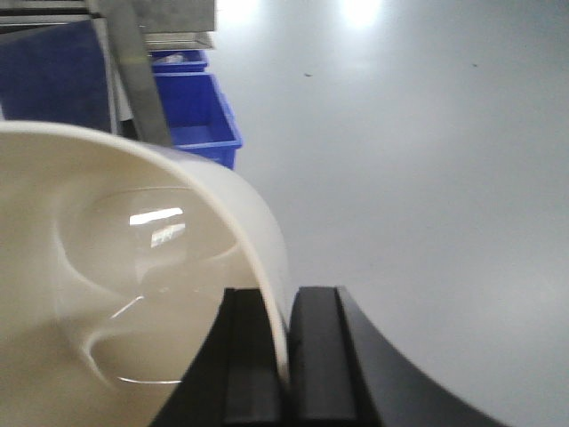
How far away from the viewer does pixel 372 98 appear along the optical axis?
2.465 metres

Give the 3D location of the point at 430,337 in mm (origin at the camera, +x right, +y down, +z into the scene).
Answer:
(359, 340, 1089)

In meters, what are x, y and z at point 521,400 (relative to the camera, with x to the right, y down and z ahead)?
(0.538, 0.459, 1.010)

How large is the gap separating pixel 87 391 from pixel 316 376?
0.121m

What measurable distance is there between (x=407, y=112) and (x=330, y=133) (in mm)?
471

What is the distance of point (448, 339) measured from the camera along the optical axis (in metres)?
1.077

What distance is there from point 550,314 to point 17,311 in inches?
50.34

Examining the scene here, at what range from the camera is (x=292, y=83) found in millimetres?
2082

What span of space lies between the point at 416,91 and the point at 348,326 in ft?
8.240

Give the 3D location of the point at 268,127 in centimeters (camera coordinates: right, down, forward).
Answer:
(-7.1, -31.0, 190.9)

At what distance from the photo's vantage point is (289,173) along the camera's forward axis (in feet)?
5.159

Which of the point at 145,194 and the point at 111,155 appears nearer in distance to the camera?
the point at 111,155

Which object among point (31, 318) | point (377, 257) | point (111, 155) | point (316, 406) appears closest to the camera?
point (316, 406)

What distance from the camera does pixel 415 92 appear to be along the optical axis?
2.416 metres

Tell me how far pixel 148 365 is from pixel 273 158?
5.351 feet

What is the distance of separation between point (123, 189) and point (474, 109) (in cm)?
179.7

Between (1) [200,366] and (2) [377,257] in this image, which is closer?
(1) [200,366]

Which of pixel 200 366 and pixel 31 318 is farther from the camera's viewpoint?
pixel 31 318

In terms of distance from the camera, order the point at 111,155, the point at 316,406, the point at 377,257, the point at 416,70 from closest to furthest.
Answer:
the point at 316,406 < the point at 111,155 < the point at 377,257 < the point at 416,70

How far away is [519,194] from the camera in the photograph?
1.407 m

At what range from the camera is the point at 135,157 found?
152mm

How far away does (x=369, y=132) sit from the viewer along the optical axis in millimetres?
2209

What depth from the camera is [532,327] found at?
110.2 cm
